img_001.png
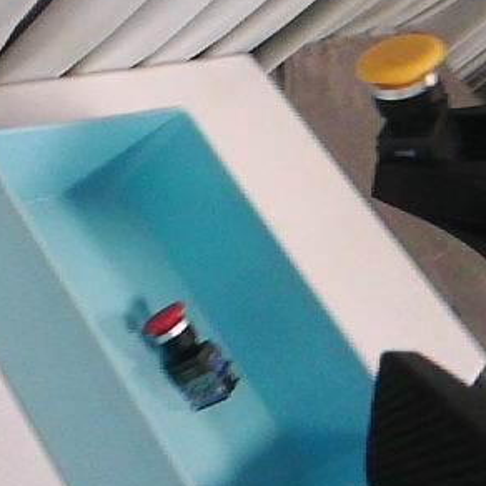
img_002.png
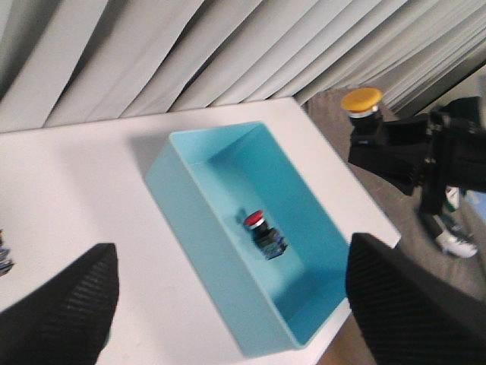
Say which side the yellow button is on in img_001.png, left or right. Right
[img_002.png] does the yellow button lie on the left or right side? Right
